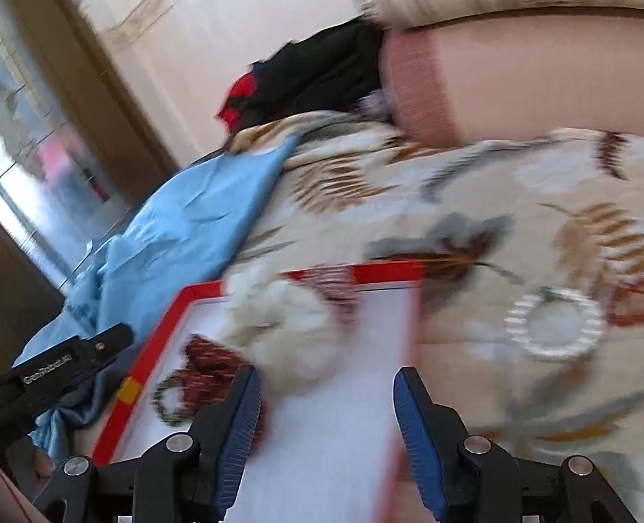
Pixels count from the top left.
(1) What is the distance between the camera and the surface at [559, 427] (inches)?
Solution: 6 inches.
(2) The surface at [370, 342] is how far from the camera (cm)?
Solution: 27 centimeters.
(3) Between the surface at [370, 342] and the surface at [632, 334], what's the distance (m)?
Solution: 0.20 meters.
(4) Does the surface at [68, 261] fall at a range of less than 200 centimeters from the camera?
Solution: Yes.
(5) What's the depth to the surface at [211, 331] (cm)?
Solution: 35 centimeters.
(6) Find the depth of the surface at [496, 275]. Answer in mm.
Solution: 271 millimeters.
